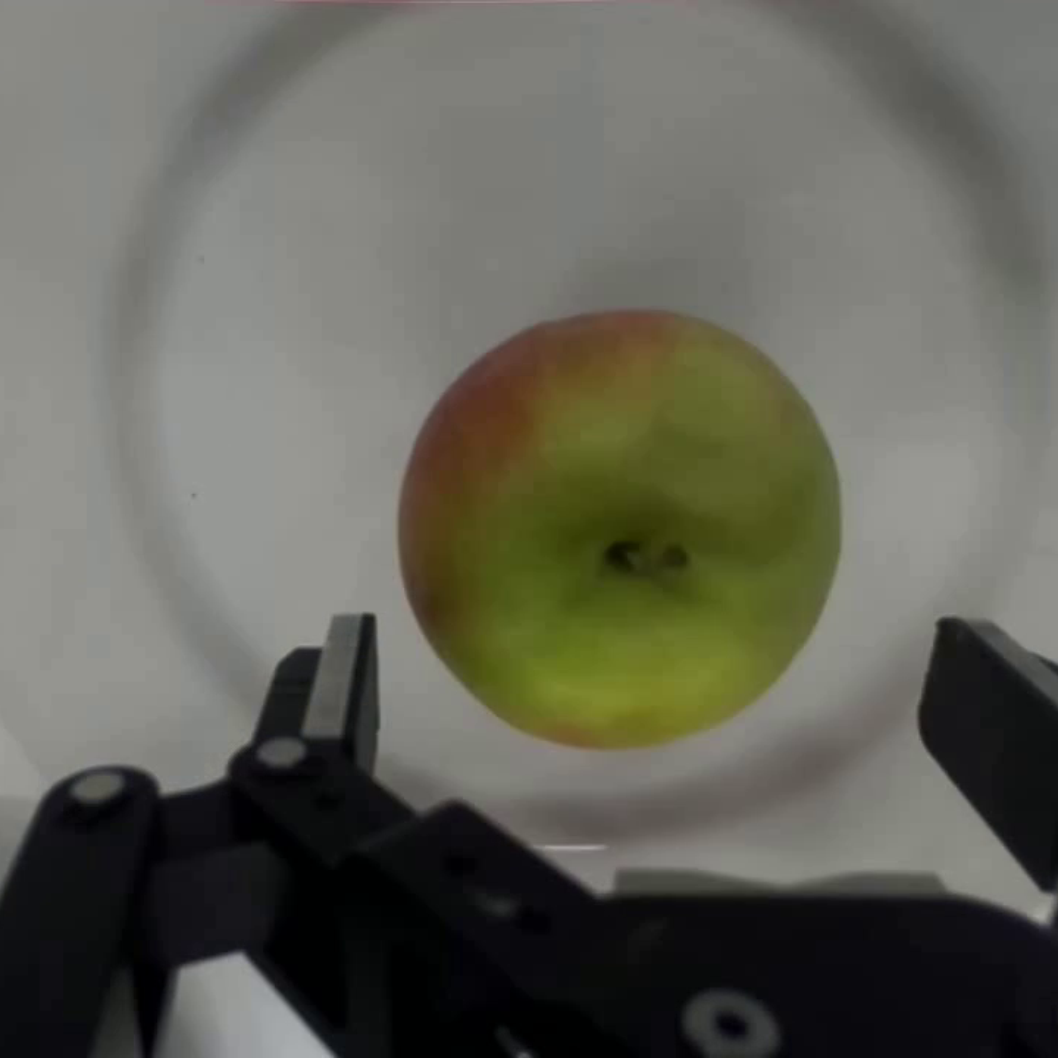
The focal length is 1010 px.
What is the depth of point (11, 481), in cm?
20.4
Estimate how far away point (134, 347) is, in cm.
20.5
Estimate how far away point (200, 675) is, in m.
0.215
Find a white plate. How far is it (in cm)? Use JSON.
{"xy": [1001, 200], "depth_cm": 18.0}
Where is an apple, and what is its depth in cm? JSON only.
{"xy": [622, 494], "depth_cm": 13.6}
